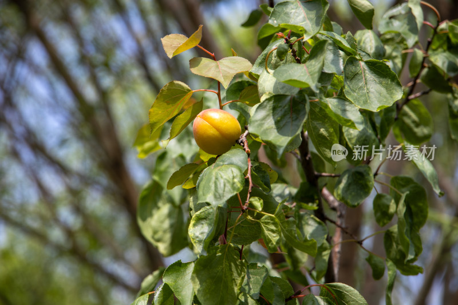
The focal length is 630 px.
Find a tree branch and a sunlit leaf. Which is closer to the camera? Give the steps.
Tree branch: at (320, 209), depth ≈ 68.4 cm
Sunlit leaf: at (220, 68), depth ≈ 53.1 cm
Depths: 53.1 < 68.4
Closer to the camera: sunlit leaf
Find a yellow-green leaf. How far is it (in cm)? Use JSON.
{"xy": [180, 42], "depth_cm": 54.0}
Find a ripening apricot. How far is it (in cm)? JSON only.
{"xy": [216, 131], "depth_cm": 51.7}
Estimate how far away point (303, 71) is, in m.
0.467
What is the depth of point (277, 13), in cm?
52.0
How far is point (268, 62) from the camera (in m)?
0.544
